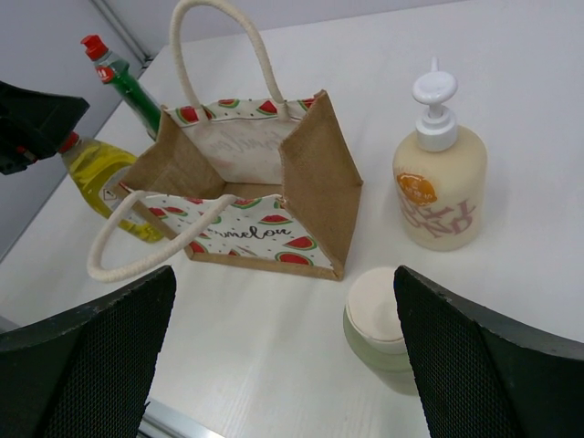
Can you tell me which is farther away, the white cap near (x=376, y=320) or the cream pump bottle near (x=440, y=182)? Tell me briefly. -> The cream pump bottle lies farther out.
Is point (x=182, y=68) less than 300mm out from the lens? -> no
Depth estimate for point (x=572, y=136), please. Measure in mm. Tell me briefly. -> Estimated at 388mm.
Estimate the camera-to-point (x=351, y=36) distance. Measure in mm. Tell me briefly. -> The camera is 636mm from point (x=351, y=36).
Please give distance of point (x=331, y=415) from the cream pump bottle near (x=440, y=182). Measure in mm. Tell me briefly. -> 232mm
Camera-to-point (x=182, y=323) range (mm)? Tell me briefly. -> It's roughly 445mm from the lens.
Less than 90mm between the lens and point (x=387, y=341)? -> no
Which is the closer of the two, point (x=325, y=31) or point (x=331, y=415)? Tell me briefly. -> Should be point (x=331, y=415).
